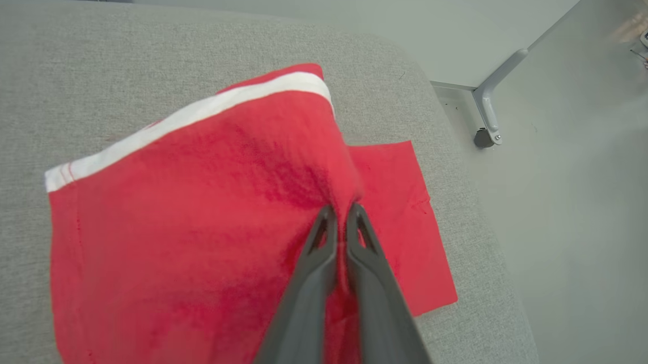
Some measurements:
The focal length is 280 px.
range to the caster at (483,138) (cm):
96.4
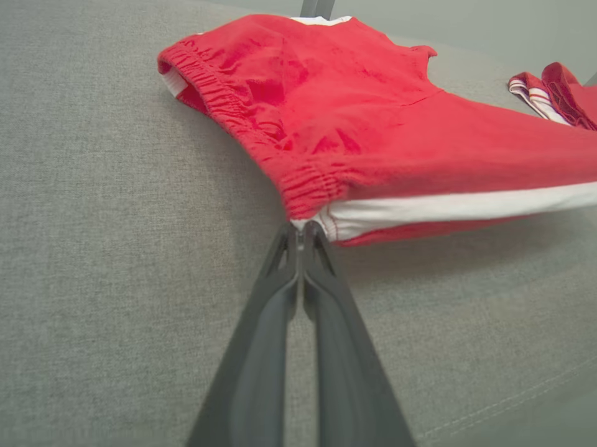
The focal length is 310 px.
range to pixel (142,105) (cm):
20.6
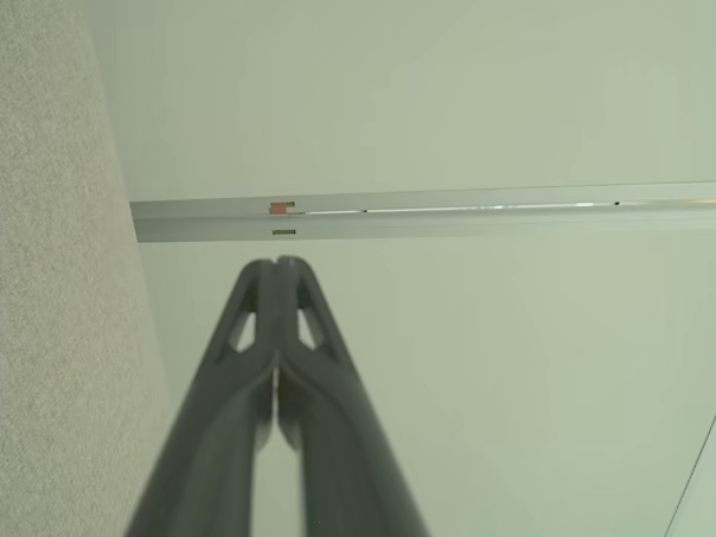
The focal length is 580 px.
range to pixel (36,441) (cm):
27.9
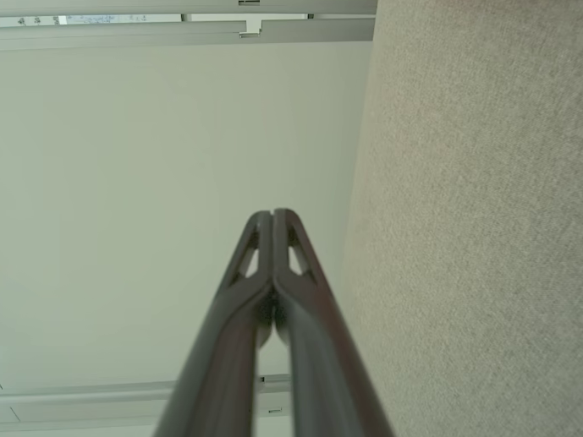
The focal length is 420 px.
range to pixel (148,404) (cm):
119.6
